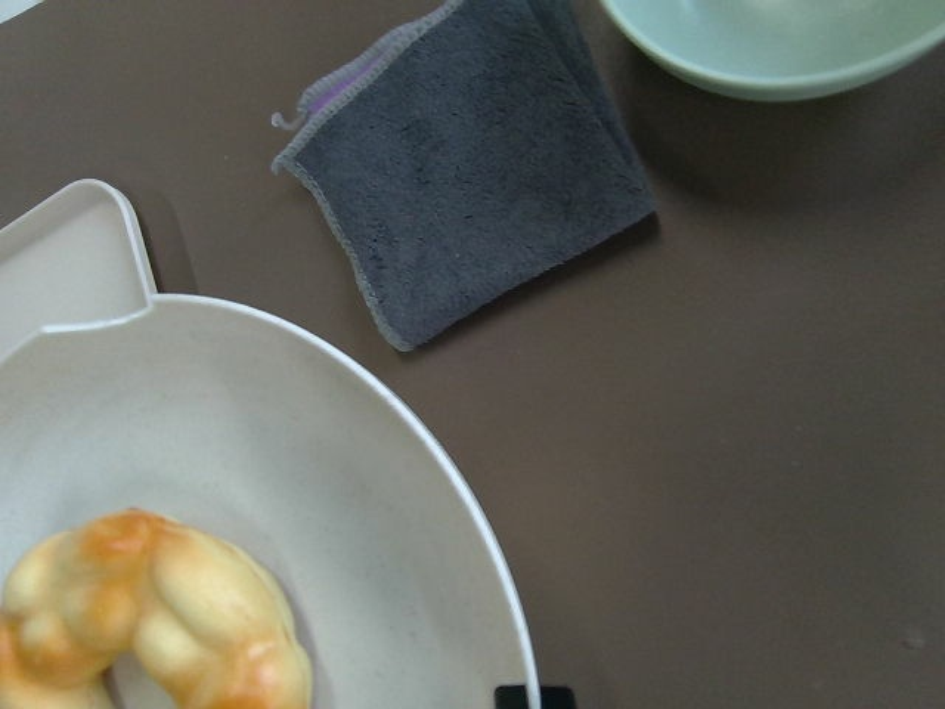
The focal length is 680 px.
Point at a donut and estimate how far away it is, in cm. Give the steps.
Location: (142, 584)
Opposite edges: (155, 514), (155, 680)
Apparent size = 680 - 514 = 166 px
True size ≈ 4.4 cm
Depth = focal length · true size / apparent size = 680 · 4.4 / 166 = 18.0 cm
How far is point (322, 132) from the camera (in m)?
0.320
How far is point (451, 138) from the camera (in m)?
0.295
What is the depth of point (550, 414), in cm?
27.7
